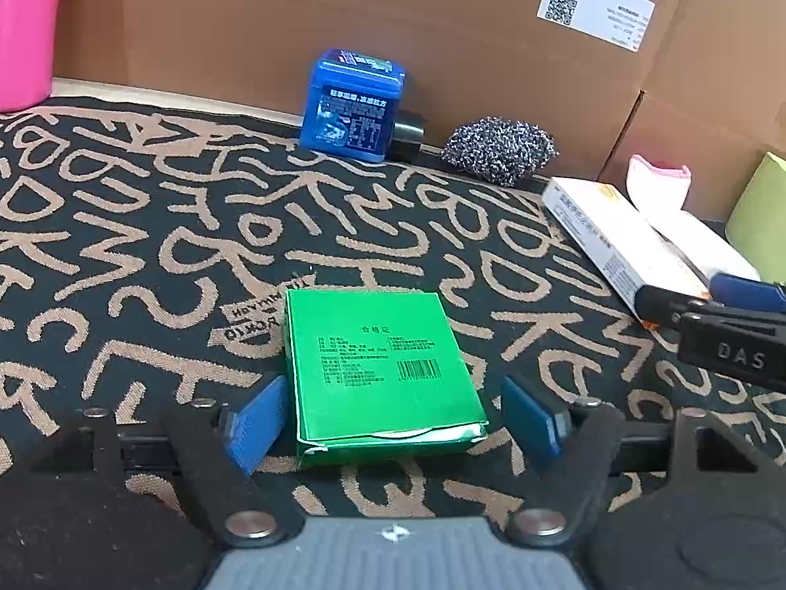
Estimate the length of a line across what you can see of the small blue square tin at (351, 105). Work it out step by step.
Physical span ≈ 5.5 cm
Endpoints: (306, 96), (396, 114)
Span in pixels = √((396 - 306)² + (114 - 96)²) = 92 px
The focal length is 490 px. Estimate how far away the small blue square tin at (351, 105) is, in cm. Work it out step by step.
Distance = focal length × physical span / span in pixels = 490 × 5.5 / 92 = 29.3 cm
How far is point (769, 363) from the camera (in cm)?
14.0
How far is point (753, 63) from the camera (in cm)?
28.8
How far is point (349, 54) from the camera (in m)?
0.292
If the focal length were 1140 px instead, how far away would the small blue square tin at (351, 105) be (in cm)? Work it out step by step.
Distance = focal length × physical span / span in pixels = 1140 × 5.5 / 92 = 68.2 cm
